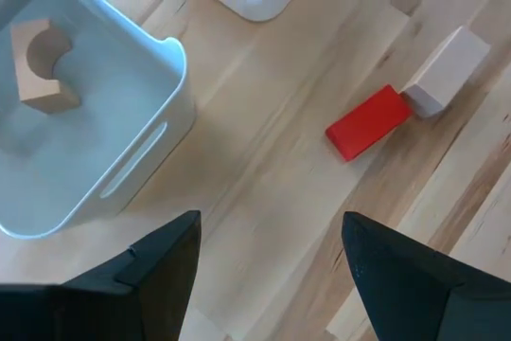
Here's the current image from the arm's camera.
Which way would a fan aimed from the wooden arch block at [40, 41] at the plain wood block at [446, 71] push the air, left or right as seen by the camera?
Right.
If the plain wood block at [446, 71] started tipping sideways toward the red block at [359, 129], which side of the plain wood block at [446, 71], right or left as the camera sees it, would need a brace?
Left.
Suppose the wooden arch block at [40, 41] gets towed away from the red block at [359, 129]. Which side of the wooden arch block at [40, 41] is at the front, left or right?
Left.
Ranked by vertical place in the image, with rank 1 nearest the top edge, which of the plain wood block at [446, 71] or the red block at [359, 129] has the lower-numbered rank?
The plain wood block.
If a horizontal line swept up the image from its bottom edge, which would it touch first, the red block at [359, 129] or the plain wood block at [446, 71]?
The red block.
